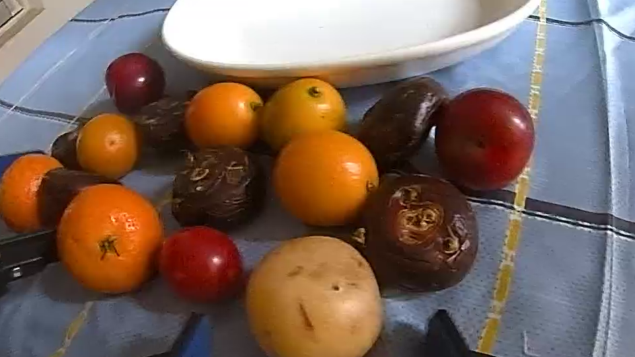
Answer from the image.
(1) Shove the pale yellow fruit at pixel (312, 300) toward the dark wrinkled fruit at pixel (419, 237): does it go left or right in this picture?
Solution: right
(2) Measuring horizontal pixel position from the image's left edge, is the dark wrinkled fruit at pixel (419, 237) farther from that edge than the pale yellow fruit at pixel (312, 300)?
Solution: yes
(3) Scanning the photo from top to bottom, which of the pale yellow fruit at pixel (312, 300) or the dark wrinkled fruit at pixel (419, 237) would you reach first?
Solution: the dark wrinkled fruit
